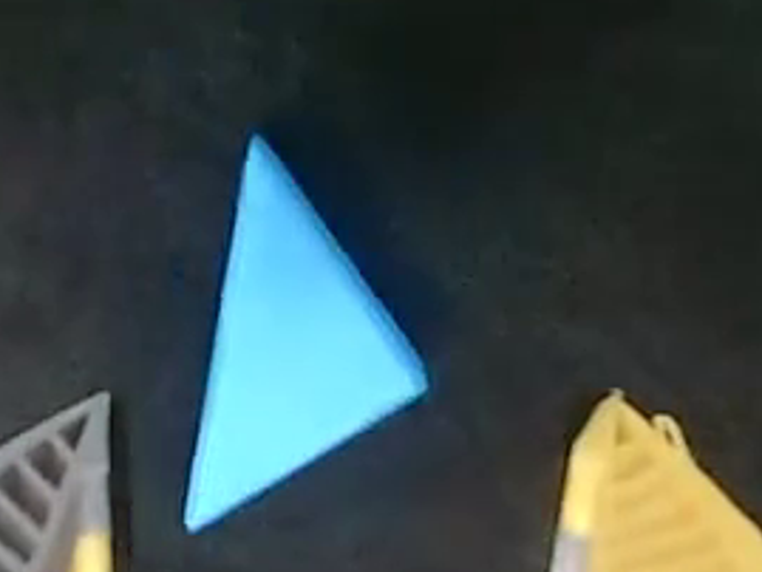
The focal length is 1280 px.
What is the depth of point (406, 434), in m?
0.155
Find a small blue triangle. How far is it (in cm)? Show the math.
Position in the image: (315, 363)
Opposite edges: (215, 332), (424, 368)
Size in the image = sqrt((424 - 215)**2 + (368 - 332)**2) = 212 px
True size ~ 2.4 cm
Depth = focal length * true size / size in the image = 1280 * 2.4 / 212 = 14.5 cm
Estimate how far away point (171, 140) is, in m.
0.143
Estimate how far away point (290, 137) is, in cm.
14.4
